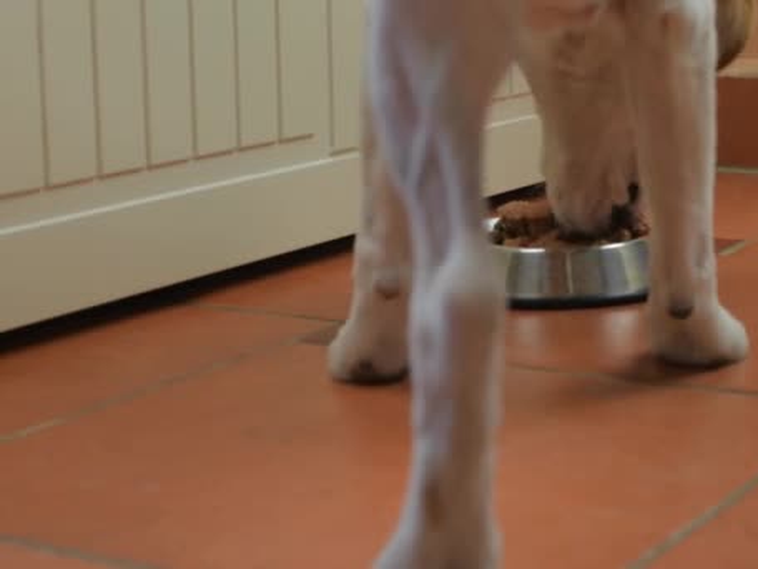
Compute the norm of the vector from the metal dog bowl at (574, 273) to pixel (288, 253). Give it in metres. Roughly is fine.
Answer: The distance is about 0.4m.
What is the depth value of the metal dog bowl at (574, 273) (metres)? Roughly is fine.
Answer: The metal dog bowl at (574, 273) sits about 2.1m away.
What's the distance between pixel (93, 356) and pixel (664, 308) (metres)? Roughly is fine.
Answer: I get 0.5m.
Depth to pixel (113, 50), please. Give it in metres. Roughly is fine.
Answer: Pixel (113, 50) sits about 2.1m away.
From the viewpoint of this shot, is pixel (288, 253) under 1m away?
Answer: no
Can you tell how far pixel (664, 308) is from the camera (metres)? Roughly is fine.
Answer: Depth: 1.9m.
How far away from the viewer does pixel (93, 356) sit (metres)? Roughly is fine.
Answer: It's 2.0m away.
